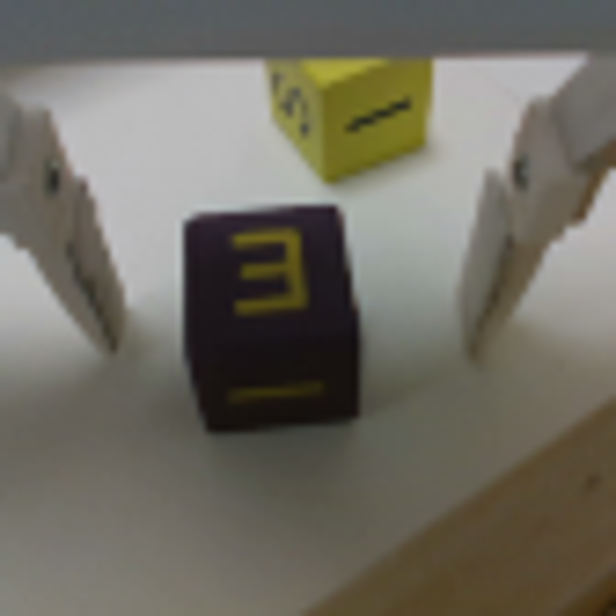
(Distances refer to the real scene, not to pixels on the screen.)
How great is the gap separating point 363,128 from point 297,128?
20 millimetres

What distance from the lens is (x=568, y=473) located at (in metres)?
0.10

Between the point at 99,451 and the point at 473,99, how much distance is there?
146 mm

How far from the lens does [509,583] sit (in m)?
0.10

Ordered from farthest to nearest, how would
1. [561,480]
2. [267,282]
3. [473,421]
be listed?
[473,421]
[267,282]
[561,480]

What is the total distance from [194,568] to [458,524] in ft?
0.24

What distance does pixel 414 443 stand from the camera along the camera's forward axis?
169 millimetres

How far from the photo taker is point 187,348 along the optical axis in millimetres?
147

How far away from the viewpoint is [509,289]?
0.18 m

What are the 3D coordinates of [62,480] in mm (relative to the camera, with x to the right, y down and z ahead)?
(-54, 37, 167)

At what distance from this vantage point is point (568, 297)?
0.19 metres

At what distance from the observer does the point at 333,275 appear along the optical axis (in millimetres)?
149

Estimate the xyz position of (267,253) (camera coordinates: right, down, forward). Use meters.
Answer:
(-0.009, -0.011, 0.151)

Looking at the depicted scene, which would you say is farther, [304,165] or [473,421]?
[304,165]

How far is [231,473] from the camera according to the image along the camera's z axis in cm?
16.7

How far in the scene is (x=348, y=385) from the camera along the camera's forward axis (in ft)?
0.52

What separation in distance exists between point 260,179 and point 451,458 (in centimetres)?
9.3

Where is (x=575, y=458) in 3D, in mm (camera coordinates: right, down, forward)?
(36, 20, 106)

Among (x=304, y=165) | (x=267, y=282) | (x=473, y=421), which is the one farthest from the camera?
(x=304, y=165)

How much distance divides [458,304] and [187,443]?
0.242ft

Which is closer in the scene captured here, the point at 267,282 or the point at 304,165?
the point at 267,282

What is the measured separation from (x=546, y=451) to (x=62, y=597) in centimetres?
10.0

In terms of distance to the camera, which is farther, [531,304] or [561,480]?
[531,304]
